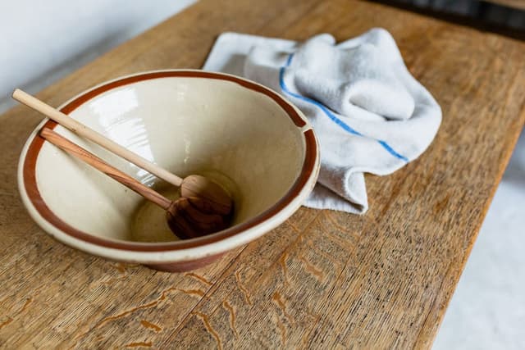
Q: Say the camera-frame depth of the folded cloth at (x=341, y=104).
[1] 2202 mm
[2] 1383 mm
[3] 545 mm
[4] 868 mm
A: 4
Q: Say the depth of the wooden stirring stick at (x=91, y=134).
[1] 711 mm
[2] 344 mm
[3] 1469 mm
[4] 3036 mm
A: 1
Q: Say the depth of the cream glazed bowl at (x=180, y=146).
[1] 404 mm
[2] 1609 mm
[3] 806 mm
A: 3
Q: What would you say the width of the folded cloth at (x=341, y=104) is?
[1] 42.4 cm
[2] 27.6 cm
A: 2
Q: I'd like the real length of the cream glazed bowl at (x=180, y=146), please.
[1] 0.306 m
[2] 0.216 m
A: 1
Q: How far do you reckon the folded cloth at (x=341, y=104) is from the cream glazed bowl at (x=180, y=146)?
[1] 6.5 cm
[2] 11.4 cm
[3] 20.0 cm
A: 3
